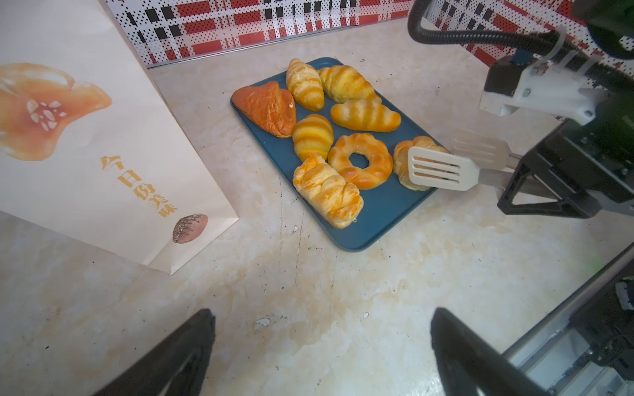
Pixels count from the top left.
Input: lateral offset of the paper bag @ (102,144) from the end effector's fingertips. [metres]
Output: 0.153 m left, roughly.
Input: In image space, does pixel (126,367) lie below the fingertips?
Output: Yes.
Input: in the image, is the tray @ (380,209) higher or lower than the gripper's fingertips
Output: The tray @ (380,209) is higher in the image.
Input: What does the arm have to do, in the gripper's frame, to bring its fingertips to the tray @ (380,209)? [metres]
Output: The gripper should go 0.096 m right, 0.086 m down and 0.240 m forward.
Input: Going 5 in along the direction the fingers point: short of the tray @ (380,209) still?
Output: Yes.
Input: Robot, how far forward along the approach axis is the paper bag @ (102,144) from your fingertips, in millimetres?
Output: Around 96 mm to go.
